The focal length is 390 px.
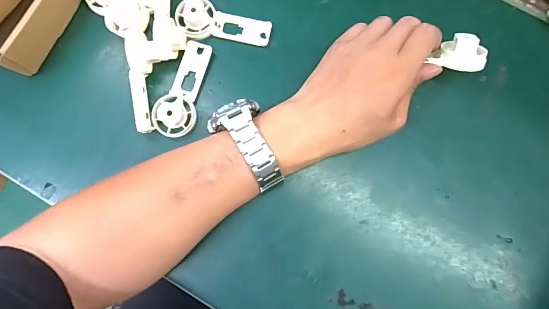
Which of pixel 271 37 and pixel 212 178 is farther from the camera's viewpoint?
pixel 271 37

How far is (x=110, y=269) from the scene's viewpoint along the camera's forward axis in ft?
0.968

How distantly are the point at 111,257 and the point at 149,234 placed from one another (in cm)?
3.1

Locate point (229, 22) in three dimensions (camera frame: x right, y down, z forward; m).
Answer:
(-0.045, -0.134, 0.378)

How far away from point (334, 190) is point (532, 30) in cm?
26.1

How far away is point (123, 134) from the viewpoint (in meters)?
0.370

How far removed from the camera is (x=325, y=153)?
332 millimetres

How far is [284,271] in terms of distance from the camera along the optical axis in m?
0.364

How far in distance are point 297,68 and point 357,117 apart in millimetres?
83

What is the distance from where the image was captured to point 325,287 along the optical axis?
0.358 m

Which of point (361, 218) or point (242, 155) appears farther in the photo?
point (361, 218)

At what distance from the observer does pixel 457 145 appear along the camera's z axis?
14.79 inches

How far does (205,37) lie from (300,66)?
9.8 centimetres

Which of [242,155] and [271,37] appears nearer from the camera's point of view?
[242,155]

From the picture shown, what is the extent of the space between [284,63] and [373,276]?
211 mm

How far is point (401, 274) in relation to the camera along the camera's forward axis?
1.178 feet

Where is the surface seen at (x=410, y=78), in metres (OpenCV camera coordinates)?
(0.110, -0.063, 0.312)

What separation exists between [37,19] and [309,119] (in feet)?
0.853

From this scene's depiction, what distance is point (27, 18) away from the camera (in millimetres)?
325

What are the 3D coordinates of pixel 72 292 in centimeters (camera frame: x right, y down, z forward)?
(-14.4, 9.7, 28.3)

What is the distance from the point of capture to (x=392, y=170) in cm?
37.6
